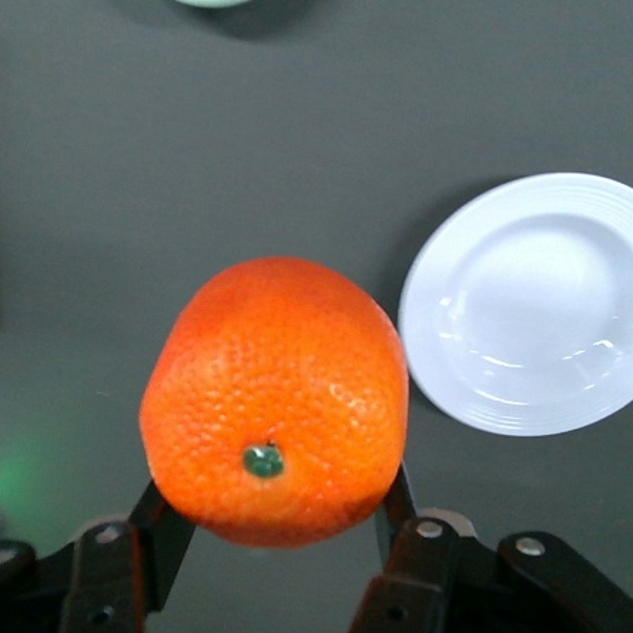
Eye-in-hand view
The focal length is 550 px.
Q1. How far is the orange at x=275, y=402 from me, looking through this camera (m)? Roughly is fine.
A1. About 0.12m

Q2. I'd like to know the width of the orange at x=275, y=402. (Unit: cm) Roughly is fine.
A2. About 6cm

